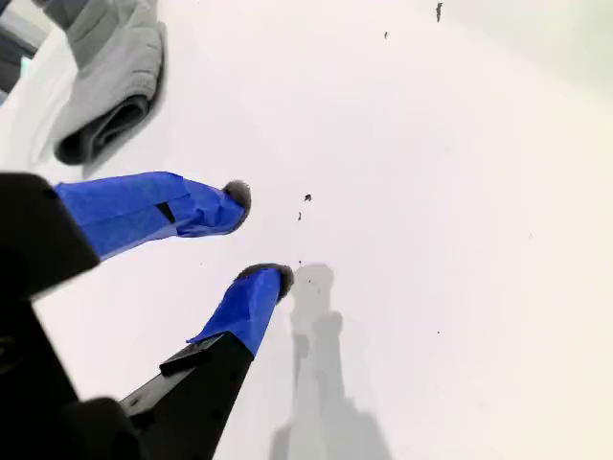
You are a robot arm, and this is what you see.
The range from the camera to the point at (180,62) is 30 cm.
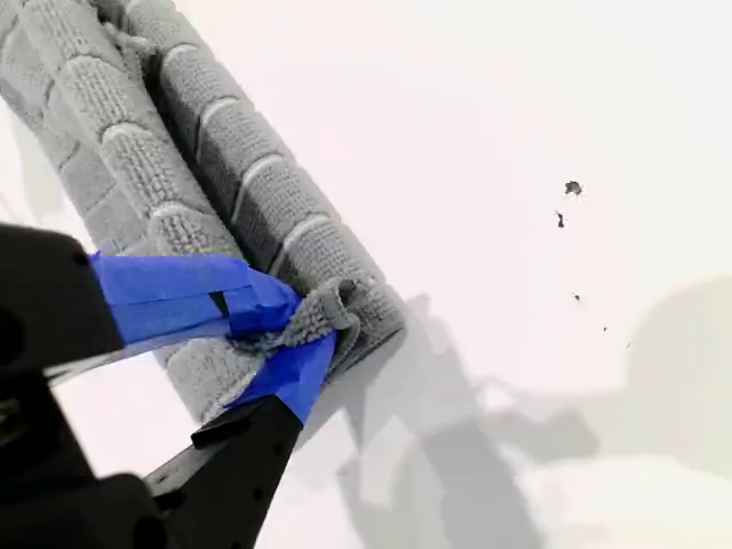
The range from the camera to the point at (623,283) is 13 cm.
